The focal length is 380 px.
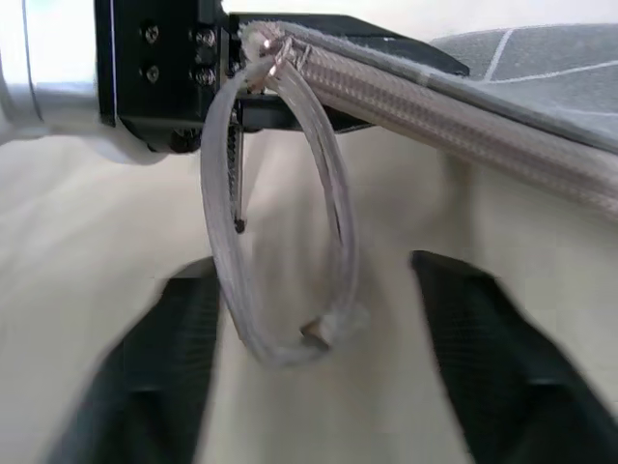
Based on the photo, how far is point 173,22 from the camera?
9.2cm

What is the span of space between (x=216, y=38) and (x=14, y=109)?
0.05m

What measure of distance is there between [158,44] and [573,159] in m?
0.10

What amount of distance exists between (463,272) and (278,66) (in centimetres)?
6.4

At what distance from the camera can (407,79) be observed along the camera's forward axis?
8.0cm

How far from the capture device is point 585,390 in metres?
0.06

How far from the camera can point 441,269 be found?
8.2 centimetres

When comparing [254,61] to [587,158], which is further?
[254,61]

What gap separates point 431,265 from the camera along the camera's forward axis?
0.09m

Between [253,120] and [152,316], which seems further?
[253,120]

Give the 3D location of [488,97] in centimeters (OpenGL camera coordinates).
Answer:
(3.7, 2.7, -7.5)

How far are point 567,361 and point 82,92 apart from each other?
0.12 m

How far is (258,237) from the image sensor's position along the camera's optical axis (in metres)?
0.16

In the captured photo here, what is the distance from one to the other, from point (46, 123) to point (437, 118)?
0.317 ft

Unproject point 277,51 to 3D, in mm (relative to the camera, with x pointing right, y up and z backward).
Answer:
(-6, 44, -93)

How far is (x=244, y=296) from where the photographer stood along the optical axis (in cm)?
8.3

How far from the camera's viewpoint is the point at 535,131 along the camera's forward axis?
0.07m

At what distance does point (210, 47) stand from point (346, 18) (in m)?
0.04

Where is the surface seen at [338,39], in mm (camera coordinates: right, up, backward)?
(8, 46, -90)

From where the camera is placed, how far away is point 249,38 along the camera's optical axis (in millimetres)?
97
